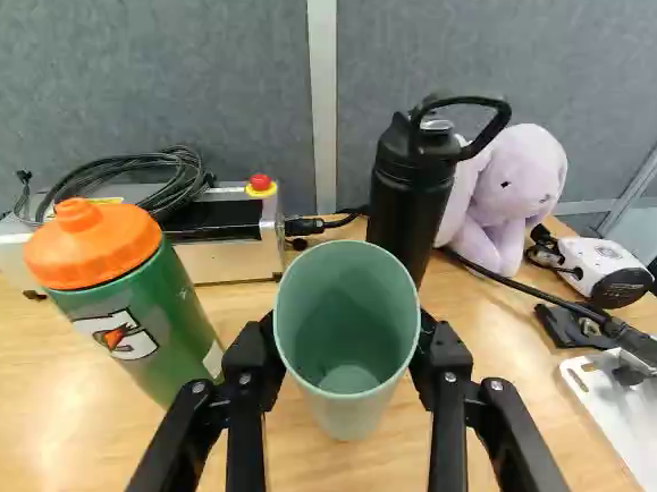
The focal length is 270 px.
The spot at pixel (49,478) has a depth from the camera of 0.232 metres.
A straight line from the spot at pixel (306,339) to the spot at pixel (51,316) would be 0.391 metres long.
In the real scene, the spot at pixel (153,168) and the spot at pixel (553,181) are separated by 0.586 metres, point to point.
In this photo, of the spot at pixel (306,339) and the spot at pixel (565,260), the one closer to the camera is the spot at pixel (306,339).
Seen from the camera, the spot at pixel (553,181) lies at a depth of 0.318 metres.
